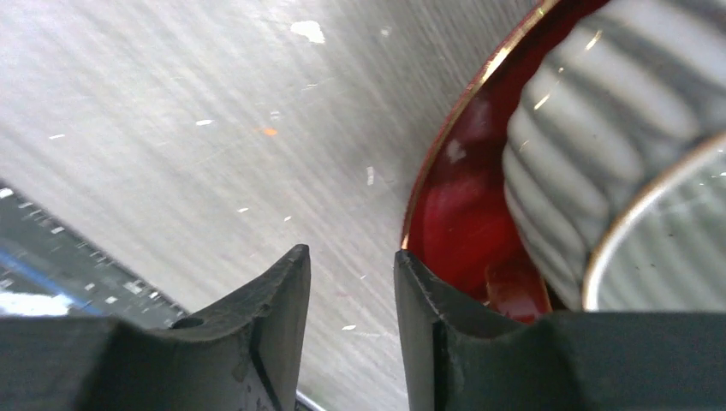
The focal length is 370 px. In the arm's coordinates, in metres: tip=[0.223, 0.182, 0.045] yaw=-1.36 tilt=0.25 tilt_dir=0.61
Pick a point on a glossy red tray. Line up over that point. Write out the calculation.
Glossy red tray: at (460, 231)
Where the gripper would land: (359, 201)
Gap right in the picture ≈ 0.048 m
Gap up in the picture ≈ -0.006 m
Picture right, in the arm's axes = (cos(yaw), sin(yaw)) = (cos(-1.36), sin(-1.36)) = (0.209, -0.978)
Picture up, in the arm's axes = (-sin(yaw), cos(yaw)) = (0.978, 0.209)
Move = gap right * picture right + gap up * picture up = 0.048 * (0.209, -0.978) + (-0.006) * (0.978, 0.209) = (0.004, -0.048) m
Target = tip + move = (0.223, 0.182) + (0.004, -0.048) = (0.227, 0.134) m
Length of the move = sqrt(0.004^2 + (-0.048)^2) = 0.048 m
Lined up already (within 0.02 m)? 0.048 >= 0.02, so no
